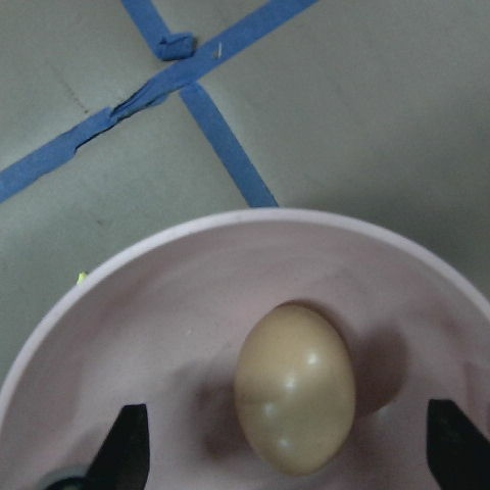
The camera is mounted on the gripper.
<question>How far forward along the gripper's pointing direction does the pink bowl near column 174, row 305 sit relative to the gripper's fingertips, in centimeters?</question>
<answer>1.3</answer>
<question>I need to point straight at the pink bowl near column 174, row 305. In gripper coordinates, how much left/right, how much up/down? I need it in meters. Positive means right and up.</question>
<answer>-0.039, 0.035</answer>
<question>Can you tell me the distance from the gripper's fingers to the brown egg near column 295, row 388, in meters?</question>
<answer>0.012</answer>
